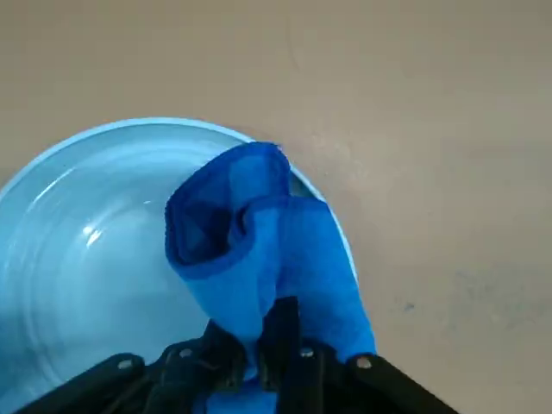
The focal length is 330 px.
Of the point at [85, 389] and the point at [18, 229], the point at [85, 389] is higher.
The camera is 19 cm above the table.
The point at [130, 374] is 11 cm above the table.
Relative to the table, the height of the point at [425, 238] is 0 cm.
